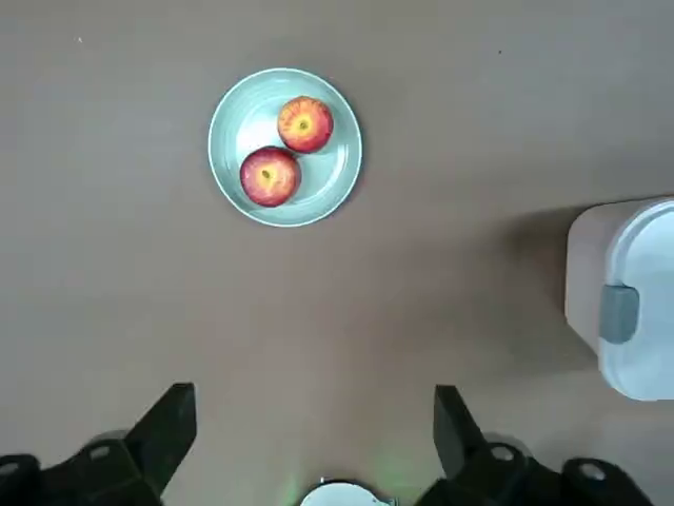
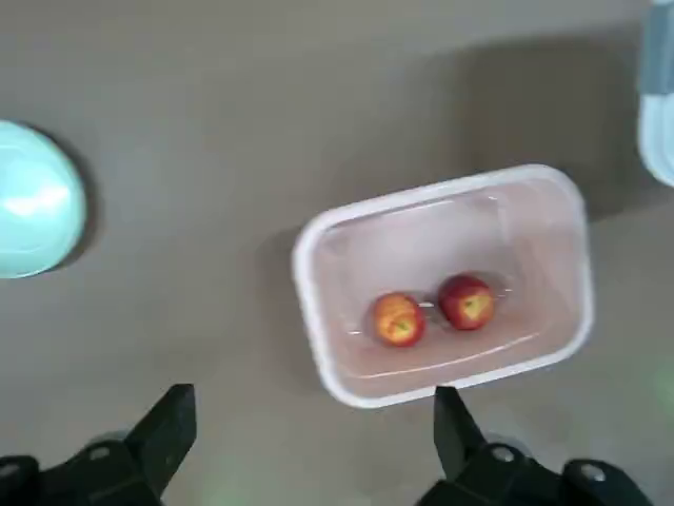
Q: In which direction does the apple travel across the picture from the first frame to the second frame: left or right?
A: right
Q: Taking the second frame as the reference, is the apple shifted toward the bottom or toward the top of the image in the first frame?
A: toward the top
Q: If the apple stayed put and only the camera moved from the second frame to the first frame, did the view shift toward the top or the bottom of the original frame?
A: the bottom
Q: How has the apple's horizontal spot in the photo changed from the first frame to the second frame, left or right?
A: right
